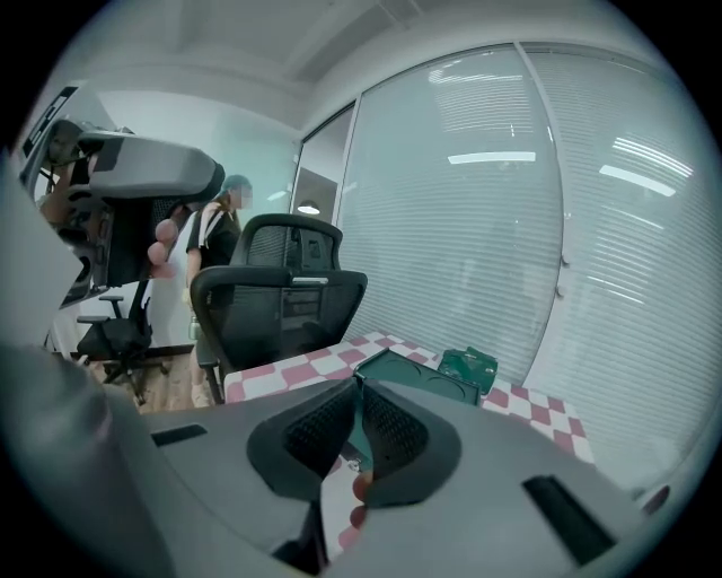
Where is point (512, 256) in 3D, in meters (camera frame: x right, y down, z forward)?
(0.487, -0.102, 0.433)

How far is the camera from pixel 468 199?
0.52m

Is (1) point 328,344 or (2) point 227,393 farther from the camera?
(1) point 328,344

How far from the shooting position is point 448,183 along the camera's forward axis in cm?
56.5

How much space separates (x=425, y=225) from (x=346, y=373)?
0.61m

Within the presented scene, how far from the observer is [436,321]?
624mm

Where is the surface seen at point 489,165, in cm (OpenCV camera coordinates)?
(46.8, -45.0, 44.9)

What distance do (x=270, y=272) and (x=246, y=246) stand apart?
10.8cm

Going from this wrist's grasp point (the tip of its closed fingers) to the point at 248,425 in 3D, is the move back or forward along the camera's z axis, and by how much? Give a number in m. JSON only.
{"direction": "back", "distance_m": 0.058}

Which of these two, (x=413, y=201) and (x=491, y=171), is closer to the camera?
(x=491, y=171)

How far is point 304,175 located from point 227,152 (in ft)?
2.71

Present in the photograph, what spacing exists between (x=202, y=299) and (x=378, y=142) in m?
1.09

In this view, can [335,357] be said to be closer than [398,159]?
Yes

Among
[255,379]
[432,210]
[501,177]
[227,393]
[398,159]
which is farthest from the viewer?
[398,159]

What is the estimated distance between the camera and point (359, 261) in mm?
912

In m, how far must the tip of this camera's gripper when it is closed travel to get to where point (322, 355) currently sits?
0.43

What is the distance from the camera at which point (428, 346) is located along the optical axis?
0.64m

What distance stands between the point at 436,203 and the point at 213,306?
2.609ft

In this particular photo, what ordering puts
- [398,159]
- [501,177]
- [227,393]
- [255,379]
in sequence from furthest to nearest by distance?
[398,159], [501,177], [255,379], [227,393]

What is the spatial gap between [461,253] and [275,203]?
5.750 feet

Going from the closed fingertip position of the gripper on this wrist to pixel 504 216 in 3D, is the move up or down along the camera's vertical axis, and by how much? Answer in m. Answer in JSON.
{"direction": "up", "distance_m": 0.294}

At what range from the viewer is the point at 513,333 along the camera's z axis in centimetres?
42.8

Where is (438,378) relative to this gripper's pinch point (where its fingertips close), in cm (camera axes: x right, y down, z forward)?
(18.3, 15.1, 23.3)

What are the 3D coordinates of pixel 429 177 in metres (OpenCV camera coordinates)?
(0.291, -0.472, 0.619)

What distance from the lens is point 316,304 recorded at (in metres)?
0.51

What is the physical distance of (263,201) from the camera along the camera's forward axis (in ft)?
4.79

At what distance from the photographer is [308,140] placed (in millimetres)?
1466
